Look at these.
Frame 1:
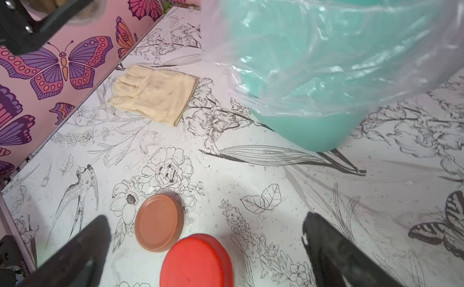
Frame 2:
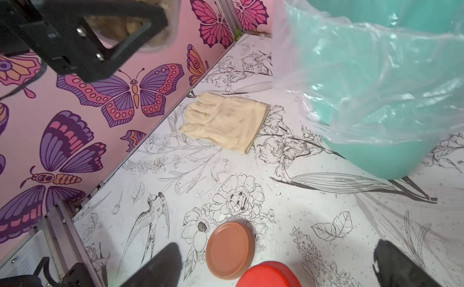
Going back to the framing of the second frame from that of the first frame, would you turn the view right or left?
left
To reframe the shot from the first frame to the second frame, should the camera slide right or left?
left
